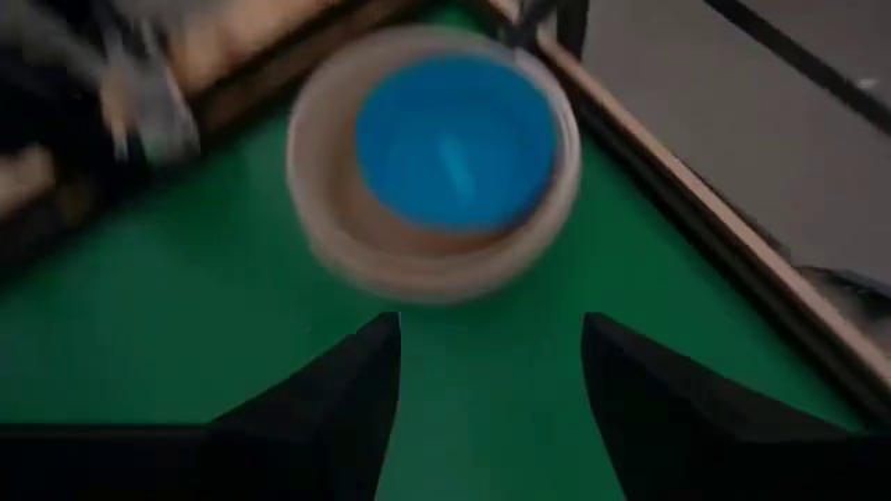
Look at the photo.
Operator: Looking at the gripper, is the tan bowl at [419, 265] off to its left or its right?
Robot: left
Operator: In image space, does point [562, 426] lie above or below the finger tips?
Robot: below
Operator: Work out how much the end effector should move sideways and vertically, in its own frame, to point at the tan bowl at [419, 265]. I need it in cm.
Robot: left: 2.7, down: 4.5
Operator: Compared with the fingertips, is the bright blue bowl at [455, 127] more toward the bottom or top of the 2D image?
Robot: top
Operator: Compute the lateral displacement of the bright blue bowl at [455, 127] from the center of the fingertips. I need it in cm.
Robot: left: 0.5
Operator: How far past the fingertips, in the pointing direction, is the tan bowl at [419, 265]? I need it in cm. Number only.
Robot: 15.2
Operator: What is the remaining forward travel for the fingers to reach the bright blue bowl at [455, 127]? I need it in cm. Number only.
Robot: 22.3
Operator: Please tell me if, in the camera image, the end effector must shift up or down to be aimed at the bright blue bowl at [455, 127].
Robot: up
